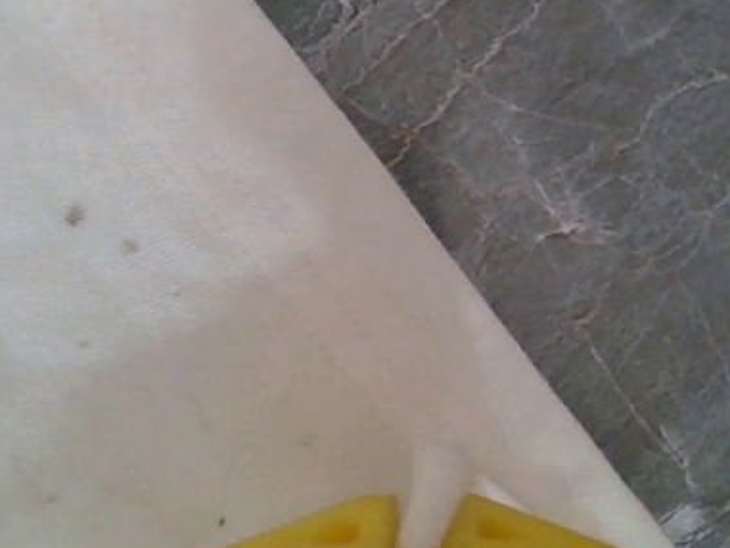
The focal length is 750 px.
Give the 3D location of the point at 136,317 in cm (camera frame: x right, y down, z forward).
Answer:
(-3.1, 0.6, 10.4)

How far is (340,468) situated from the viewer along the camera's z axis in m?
0.107

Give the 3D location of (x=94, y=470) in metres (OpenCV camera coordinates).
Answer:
(-0.037, 0.027, 0.107)

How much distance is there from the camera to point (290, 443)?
10.6 cm

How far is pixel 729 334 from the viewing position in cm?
11.0

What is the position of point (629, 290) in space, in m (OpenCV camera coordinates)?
(0.039, 0.002, 0.109)

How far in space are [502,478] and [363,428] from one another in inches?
0.83

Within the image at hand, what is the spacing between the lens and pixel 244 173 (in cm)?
10.1

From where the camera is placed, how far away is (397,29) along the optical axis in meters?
0.104

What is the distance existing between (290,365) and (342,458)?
0.60 inches

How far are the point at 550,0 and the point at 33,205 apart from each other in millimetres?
77

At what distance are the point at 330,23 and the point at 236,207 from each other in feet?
0.094

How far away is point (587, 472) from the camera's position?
4.21 inches

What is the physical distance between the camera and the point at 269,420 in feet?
0.346

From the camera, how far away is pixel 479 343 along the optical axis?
10.5 centimetres

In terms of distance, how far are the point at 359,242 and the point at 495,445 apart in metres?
0.035

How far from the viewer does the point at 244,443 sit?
0.348 feet
